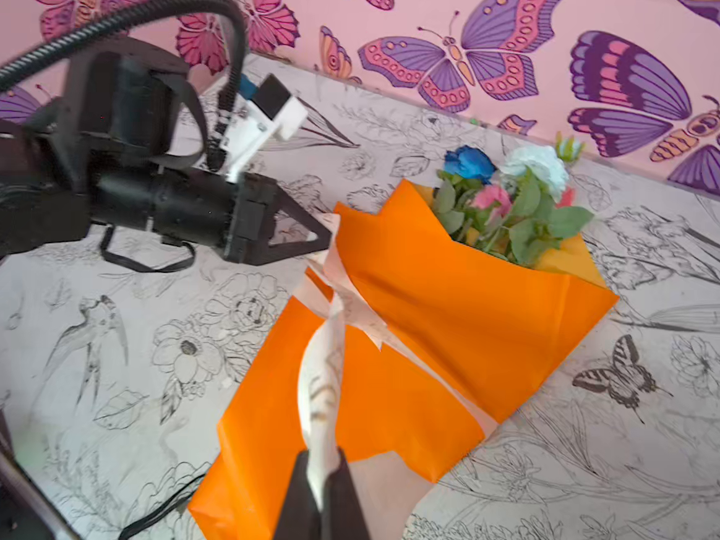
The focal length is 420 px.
What distance separates the surface at [85, 31] from the surface at [484, 469], in cm? Answer: 45.0 cm
Is the surface at [484, 469] nearer to the camera than the surface at [12, 36], or the other way round? Answer: The surface at [484, 469]
Which one is closer to the lens, the surface at [325, 516] or the surface at [273, 299], in this image? Answer: The surface at [325, 516]
The surface at [85, 31] is less than 25 cm from camera, true? Answer yes or no. Answer: Yes
Could you estimate how far the surface at [364, 441] is from the camera, in cm? Answer: 42.3 cm
What's the depth of the surface at [437, 166] in this frame, in cm? Answer: 64.2 cm
